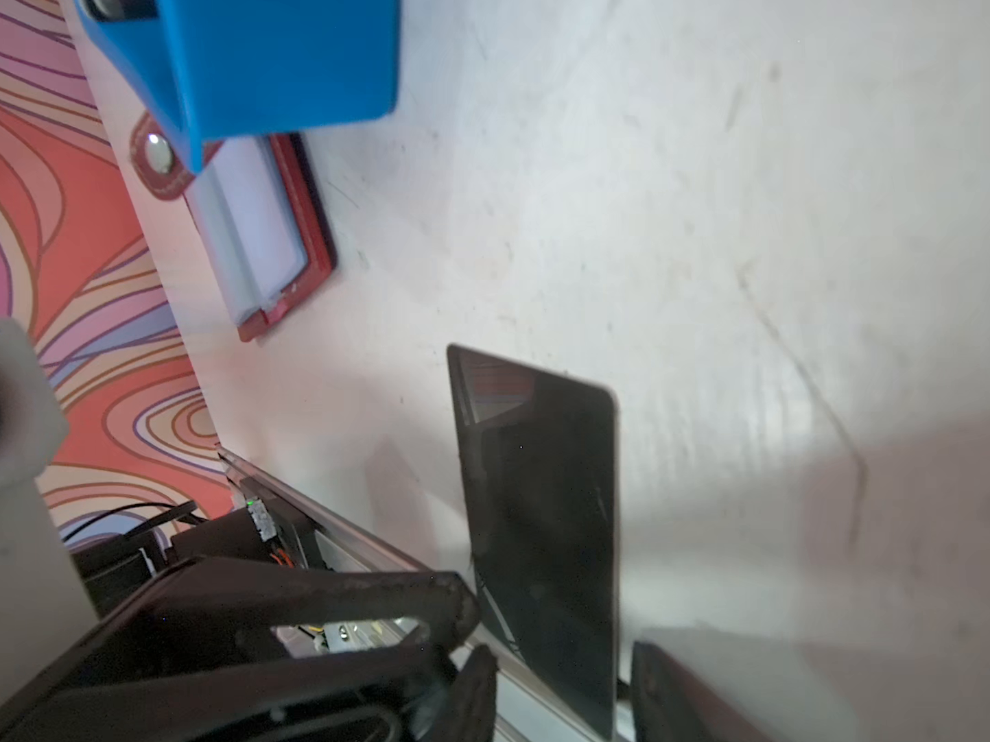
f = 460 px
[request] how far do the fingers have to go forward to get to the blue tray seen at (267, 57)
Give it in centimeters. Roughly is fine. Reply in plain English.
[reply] Along the tool axis, the blue tray seen at (267, 57) sits beyond the tool tip by 3 centimeters.
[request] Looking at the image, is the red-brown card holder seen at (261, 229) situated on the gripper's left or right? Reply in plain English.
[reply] The side of the gripper that the red-brown card holder seen at (261, 229) is on is the left.
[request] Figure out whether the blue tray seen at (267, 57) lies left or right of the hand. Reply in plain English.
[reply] The blue tray seen at (267, 57) is positioned to the gripper's left.
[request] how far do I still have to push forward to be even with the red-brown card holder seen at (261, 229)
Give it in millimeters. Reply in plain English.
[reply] The forward offset of the red-brown card holder seen at (261, 229) from the gripper's fingertips along the approach axis is 117 millimeters.
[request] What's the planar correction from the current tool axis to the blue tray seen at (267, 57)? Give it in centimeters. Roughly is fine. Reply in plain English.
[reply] The in-plane displacement from the gripper axis to the blue tray seen at (267, 57) amounts to 5 centimeters to the left and 10 centimeters up.
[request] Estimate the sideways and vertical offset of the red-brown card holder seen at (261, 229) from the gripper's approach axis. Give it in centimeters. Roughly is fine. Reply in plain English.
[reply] To center the red-brown card holder seen at (261, 229) on the tool axis, the gripper moves 11 centimeters to the left and 6 centimeters up.
